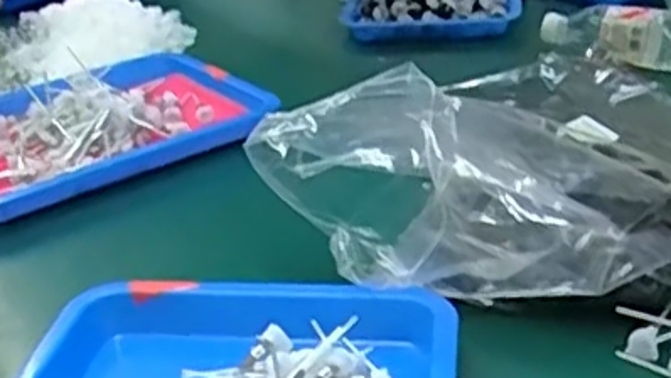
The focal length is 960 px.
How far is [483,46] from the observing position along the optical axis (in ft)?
3.934

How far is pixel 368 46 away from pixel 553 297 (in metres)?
0.681

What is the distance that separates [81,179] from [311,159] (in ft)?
0.972

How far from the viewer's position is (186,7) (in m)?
1.480

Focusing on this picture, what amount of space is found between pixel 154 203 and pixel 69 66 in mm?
292

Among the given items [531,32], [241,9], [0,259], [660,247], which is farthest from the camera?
[241,9]

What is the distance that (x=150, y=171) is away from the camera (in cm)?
91.6

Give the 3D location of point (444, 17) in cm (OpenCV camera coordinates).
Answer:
(14.1, -22.2, 124.2)

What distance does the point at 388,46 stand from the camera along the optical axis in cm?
124.4

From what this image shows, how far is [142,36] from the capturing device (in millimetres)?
1255

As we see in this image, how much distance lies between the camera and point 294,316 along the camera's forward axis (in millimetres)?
651

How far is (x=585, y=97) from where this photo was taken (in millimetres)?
985

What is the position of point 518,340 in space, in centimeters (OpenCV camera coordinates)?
(12.4, 10.2, 65.8)

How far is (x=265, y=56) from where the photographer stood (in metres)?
1.298

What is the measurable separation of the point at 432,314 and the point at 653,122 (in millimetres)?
435

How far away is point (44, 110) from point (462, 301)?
0.553 meters

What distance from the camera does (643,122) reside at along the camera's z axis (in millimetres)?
948

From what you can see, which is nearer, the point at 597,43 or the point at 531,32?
the point at 597,43

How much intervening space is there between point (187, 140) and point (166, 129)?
86 mm

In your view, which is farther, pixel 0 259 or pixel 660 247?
pixel 0 259

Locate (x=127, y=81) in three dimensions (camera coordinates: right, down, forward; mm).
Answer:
(-242, -124, 1103)

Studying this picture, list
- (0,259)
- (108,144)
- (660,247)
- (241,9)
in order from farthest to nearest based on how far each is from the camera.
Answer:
1. (241,9)
2. (108,144)
3. (0,259)
4. (660,247)

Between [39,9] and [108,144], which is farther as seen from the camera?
[39,9]
